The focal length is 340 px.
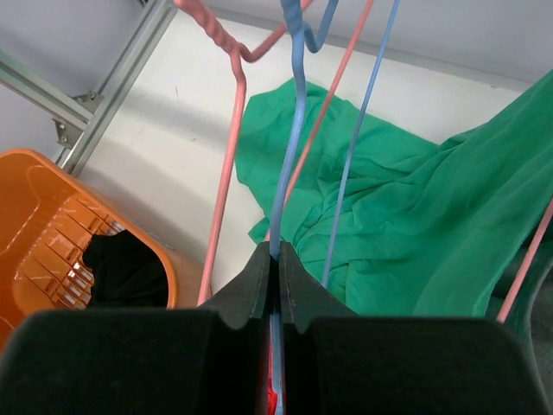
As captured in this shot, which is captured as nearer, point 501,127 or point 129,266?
point 501,127

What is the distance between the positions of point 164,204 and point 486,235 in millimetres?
499

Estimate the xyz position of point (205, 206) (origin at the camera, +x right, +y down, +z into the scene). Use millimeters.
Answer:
(-124, -10, 580)

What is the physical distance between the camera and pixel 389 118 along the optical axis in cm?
54.9

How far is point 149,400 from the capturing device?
0.03 meters

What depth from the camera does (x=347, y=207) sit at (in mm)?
479

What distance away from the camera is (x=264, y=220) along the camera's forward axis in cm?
54.2

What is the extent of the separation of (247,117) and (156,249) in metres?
0.31

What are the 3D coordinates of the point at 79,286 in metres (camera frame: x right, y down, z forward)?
(-0.340, 0.128, 0.572)

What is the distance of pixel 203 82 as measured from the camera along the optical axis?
0.65 m

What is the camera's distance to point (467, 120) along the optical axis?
1.714 feet

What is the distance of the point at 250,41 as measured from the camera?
2.127 feet

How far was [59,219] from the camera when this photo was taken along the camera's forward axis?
608mm

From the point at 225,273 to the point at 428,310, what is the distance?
13.29 inches

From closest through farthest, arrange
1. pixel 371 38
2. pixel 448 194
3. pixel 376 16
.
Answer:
pixel 448 194
pixel 376 16
pixel 371 38

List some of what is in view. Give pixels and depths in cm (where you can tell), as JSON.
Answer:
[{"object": "black cloth", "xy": [125, 272], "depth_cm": 43.8}, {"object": "blue hanger", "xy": [297, 130]}, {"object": "pink hanger", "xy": [226, 173]}]

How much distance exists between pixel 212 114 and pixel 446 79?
407 millimetres

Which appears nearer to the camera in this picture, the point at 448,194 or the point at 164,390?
the point at 164,390
